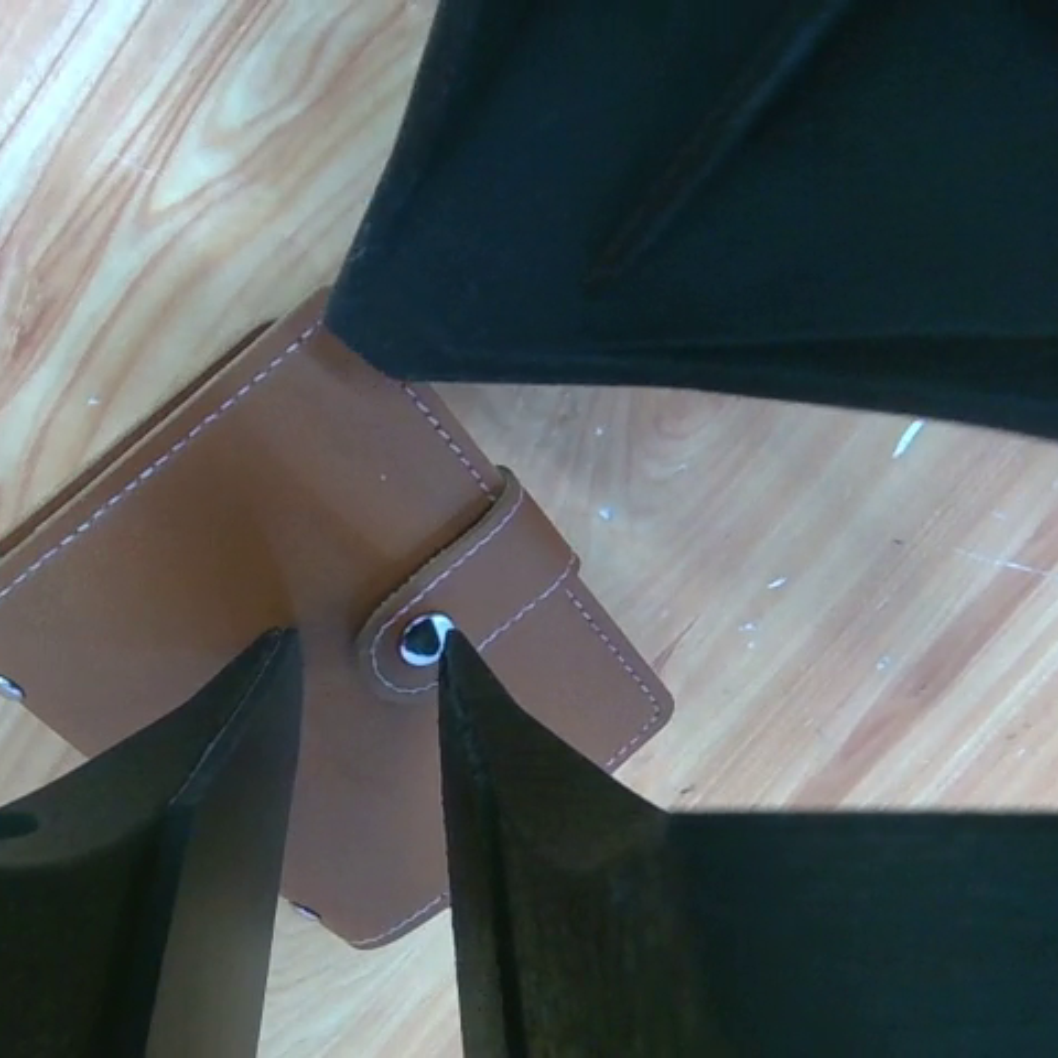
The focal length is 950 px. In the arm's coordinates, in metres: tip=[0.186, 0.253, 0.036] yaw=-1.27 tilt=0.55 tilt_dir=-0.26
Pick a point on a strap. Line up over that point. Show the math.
Strap: at (466, 578)
Going straight down, the gripper lands at: (359, 643)
Gap right in the image ≈ 0.018 m
Gap up in the image ≈ 0.009 m
Image right, in the arm's axes = (cos(yaw), sin(yaw)) = (cos(-1.27), sin(-1.27)) = (0.296, -0.955)
Image up, in the arm's axes = (-sin(yaw), cos(yaw)) = (0.955, 0.296)
Move = gap right * image right + gap up * image up = 0.018 * (0.296, -0.955) + 0.009 * (0.955, 0.296) = (0.014, -0.015) m
Goal = tip + move = (0.186, 0.253) + (0.014, -0.015) = (0.200, 0.238) m
Distance to move = sqrt(0.014^2 + (-0.015)^2) = 0.021 m
Lined up to begin with (within 0.02 m)? 0.021 >= 0.02, so no
